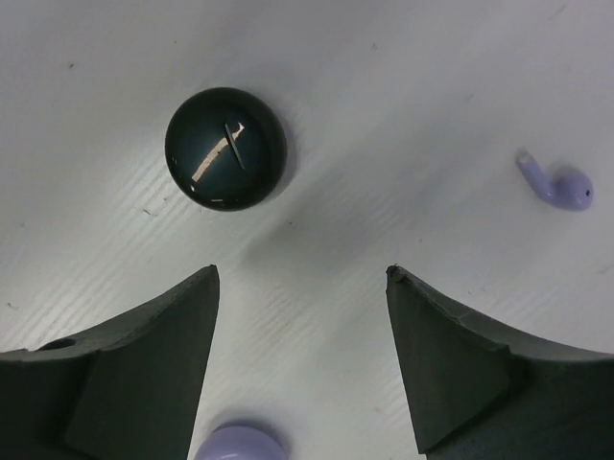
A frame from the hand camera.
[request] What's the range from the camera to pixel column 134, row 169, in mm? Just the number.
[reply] 166
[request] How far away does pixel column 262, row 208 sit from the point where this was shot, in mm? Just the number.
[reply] 168
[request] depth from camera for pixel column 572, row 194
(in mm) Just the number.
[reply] 148
